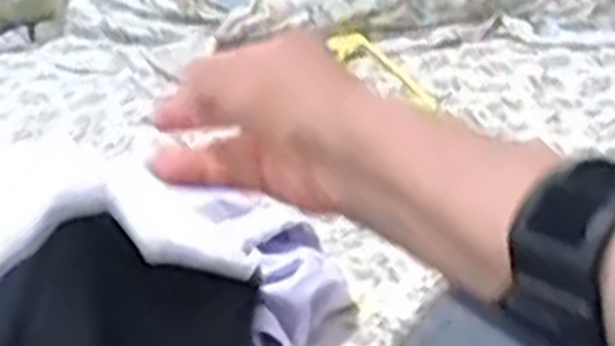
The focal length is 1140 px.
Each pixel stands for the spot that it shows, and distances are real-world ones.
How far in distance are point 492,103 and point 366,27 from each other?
0.838 feet

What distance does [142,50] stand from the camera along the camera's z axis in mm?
1296

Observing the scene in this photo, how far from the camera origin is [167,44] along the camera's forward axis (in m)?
1.292

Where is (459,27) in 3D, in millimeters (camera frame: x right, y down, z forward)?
(166, -159, 1239)

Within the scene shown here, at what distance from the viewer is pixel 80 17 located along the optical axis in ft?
4.421

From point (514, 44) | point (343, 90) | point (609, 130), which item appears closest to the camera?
point (343, 90)

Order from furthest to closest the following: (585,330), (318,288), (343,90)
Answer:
1. (318,288)
2. (343,90)
3. (585,330)

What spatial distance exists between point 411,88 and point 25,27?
0.568m

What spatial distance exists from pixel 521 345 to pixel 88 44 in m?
1.056

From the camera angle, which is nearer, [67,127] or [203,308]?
[203,308]

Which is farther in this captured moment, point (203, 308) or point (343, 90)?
point (203, 308)

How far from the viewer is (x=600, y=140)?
93.2cm

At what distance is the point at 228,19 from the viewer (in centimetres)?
126.9

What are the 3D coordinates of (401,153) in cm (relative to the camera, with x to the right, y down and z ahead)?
(3.3, -0.7, 40.3)

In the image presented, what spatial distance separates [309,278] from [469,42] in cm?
58.4

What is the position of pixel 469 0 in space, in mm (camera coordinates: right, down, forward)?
(175, -186, 1225)

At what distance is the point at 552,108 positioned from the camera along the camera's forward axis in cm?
101.1

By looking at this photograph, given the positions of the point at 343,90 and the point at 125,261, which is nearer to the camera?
the point at 343,90

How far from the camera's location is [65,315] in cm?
52.3

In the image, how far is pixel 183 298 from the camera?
57.2 centimetres

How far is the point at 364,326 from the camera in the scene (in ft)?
2.366

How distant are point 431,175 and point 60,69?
97.9 centimetres

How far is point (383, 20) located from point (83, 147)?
36.5 cm
